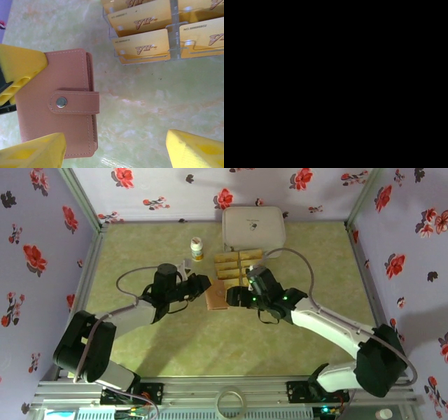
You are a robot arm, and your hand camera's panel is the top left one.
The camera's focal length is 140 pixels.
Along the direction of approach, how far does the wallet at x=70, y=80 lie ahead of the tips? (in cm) About 5.3 centimetres along the axis.
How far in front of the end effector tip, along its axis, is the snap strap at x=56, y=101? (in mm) 39 millimetres or so.
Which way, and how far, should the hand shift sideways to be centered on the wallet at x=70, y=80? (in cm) Probably 4.3 centimetres left.
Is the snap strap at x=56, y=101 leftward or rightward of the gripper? Going by the photo, left.
